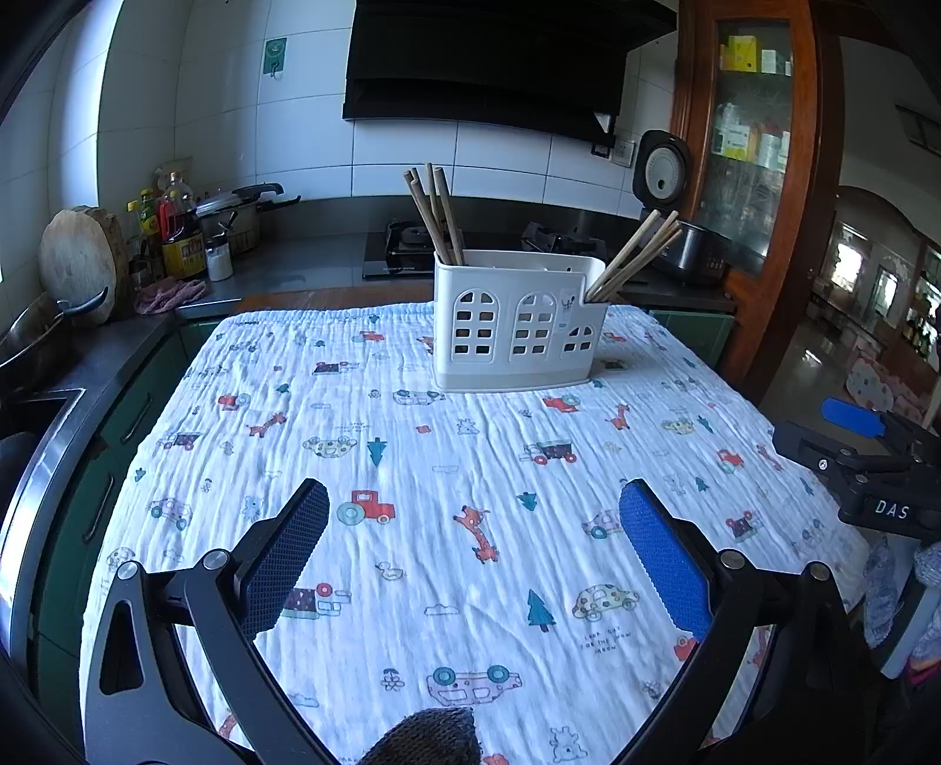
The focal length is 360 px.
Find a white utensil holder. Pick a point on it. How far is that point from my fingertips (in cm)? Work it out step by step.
Where the fingertips would meet: at (474, 475), depth ≈ 13.1 cm
White utensil holder: at (514, 322), depth ≈ 36.6 cm
Ahead = object depth − fingertip depth = 36.6 − 13.1 = 23.5 cm
Right of the fingertips ≈ 4.1 cm
Down from the fingertips ≈ -9.4 cm
Straight-line distance = √(ahead² + right² + down²) = √(23.5² + 4.1² + (-9.4)²) = 25.6 cm
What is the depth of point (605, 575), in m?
0.229
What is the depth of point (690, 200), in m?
1.092
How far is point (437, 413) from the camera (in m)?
0.372
